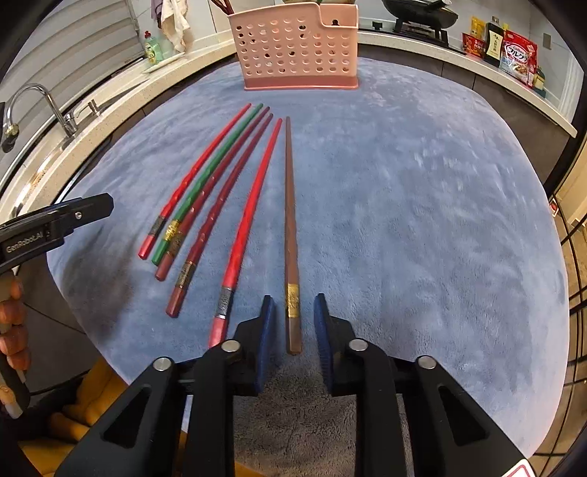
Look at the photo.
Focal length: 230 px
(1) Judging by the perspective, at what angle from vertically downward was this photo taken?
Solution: 33 degrees
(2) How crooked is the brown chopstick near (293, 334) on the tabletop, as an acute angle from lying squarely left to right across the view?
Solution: 88 degrees
